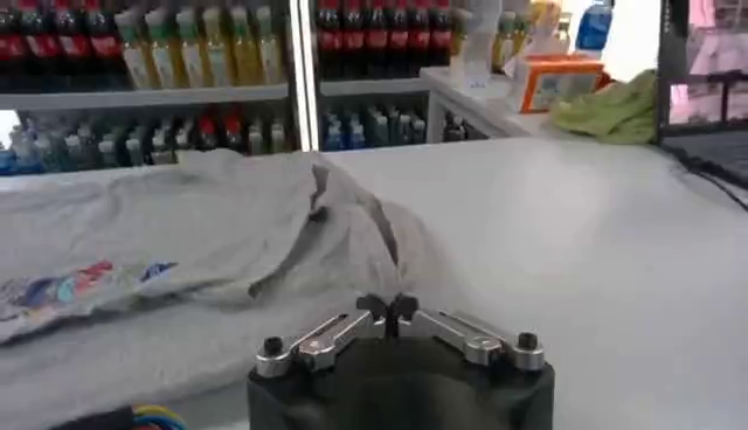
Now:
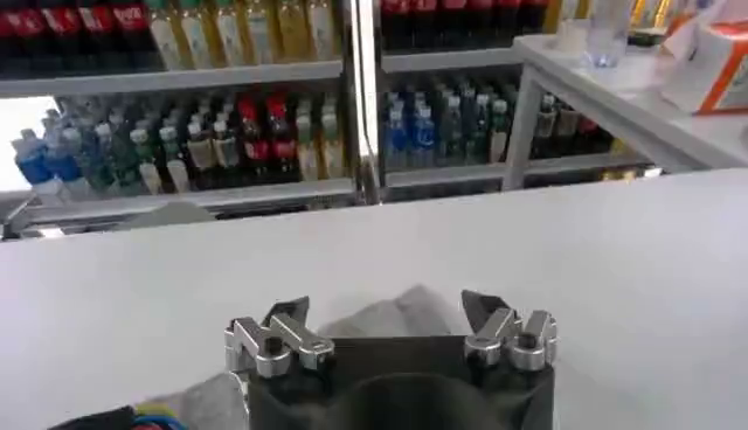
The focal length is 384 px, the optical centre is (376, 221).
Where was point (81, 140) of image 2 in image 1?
[50, 150]
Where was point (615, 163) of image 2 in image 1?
hidden
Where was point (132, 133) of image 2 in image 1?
[100, 144]
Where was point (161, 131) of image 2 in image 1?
[127, 142]
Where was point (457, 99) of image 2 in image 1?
[384, 119]
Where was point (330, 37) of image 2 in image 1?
[276, 66]
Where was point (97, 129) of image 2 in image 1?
[66, 140]
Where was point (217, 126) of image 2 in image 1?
[179, 139]
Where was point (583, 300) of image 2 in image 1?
[410, 187]
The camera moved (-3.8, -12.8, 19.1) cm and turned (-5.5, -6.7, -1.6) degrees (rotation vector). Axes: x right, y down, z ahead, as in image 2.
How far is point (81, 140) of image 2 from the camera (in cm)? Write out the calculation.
Same point in image 1: (50, 150)
Lens distortion: small
Corrected for the turn = (50, 150) rotated by (5.5, 6.7, 1.6) degrees = (117, 111)
Shift in x = 117 − 81 = 36 px
Pixels from centre = 117 − 376 = -259 px
Depth = (focal length × move right − pixels from centre × move ahead) ÷ shift = (384 × (-3.8) − (-259) × 19.1) ÷ 36 = (-1459.2 − (-4946.9)) ÷ 36 = 3487.7 ÷ 36 = 96.9 cm
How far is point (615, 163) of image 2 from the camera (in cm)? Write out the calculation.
Same point in image 1: hidden, so can't triangulate
Estimated depth ≈ 117.7 cm
